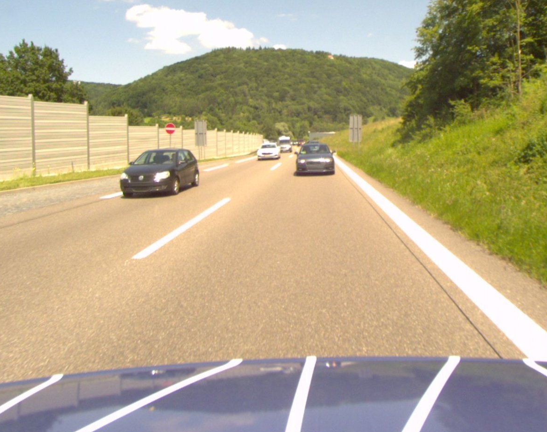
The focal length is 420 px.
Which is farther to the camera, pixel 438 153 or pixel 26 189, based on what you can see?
pixel 438 153

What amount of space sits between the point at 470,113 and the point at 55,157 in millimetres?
22941

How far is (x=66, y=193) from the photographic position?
16.2 m

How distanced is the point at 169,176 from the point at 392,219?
7.18 meters

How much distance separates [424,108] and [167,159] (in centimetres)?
2315

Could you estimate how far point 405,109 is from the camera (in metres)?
44.8

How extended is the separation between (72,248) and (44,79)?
2202 inches

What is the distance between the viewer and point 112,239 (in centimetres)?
819

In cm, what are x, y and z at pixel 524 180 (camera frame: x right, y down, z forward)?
(673, -93, 1069)

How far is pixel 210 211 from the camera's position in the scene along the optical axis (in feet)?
35.1

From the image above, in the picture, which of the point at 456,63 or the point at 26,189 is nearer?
the point at 26,189

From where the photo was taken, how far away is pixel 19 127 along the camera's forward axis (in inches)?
827

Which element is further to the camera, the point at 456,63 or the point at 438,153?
the point at 456,63

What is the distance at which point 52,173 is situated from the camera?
2335 cm

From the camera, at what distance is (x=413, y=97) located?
140 feet

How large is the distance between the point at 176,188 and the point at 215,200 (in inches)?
66.0

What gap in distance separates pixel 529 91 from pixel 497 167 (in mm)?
9761

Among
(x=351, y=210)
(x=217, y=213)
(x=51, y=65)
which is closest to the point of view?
(x=351, y=210)

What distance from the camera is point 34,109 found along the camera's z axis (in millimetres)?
21685

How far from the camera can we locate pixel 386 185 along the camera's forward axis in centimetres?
1303

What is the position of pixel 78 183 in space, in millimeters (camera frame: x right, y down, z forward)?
(-8107, -1505, 18761)

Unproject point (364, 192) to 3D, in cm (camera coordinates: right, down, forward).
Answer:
(280, -74, 1271)

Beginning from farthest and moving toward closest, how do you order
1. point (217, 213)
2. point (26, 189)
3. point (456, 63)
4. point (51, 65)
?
point (51, 65)
point (456, 63)
point (26, 189)
point (217, 213)
